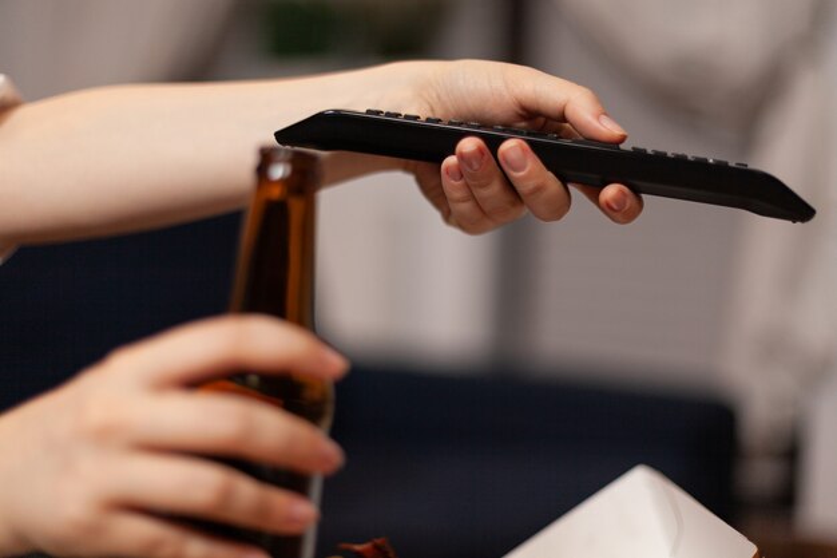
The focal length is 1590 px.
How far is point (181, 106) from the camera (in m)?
0.881
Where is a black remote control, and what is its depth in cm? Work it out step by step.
Pixel: (556, 158)
Opposite edges: (280, 130), (813, 210)
Span in the image = sqrt((813 - 280)^2 + (210 - 130)^2) = 539 px
Physical span: about 21.0 cm
Depth = focal length * physical span / span in the image = 1590 * 21.0 / 539 = 61.9 cm
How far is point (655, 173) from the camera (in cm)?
60.4
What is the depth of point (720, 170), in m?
0.600
